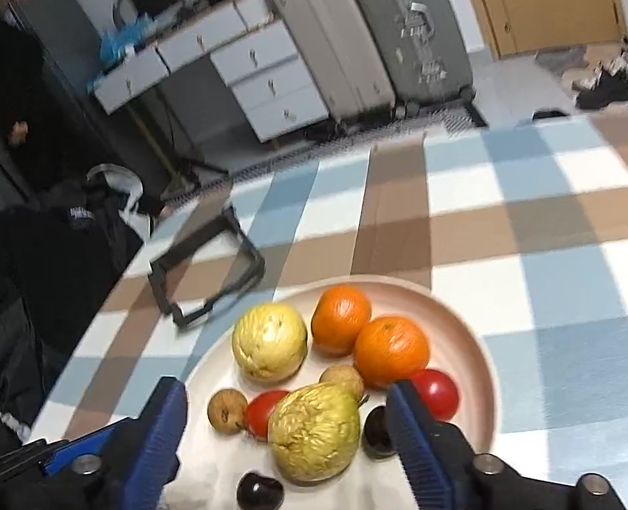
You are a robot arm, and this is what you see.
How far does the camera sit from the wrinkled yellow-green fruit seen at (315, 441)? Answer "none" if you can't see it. 18.3 centimetres.
